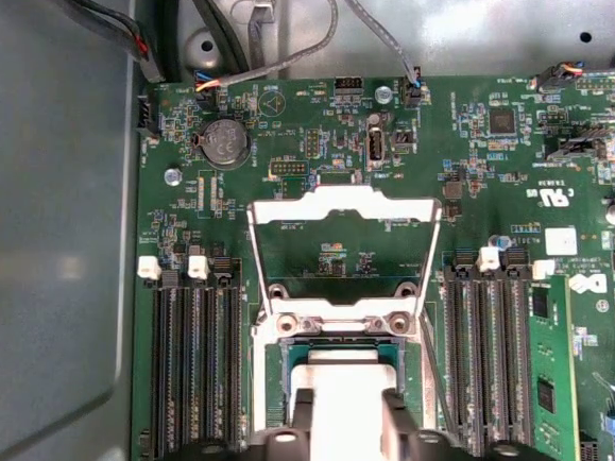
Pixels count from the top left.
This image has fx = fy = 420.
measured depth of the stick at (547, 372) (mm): 155
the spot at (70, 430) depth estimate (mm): 145
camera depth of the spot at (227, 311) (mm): 180
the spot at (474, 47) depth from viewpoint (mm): 202
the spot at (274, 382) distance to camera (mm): 178
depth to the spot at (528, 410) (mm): 166
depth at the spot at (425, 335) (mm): 171
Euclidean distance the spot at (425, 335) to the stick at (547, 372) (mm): 47
